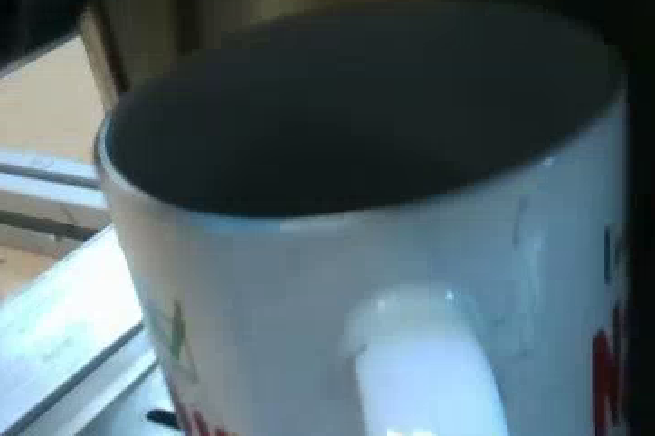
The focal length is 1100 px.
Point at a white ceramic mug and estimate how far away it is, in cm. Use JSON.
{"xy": [310, 272], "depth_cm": 14.0}
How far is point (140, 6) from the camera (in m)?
0.24
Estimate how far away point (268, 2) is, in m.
0.22
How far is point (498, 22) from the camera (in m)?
0.18
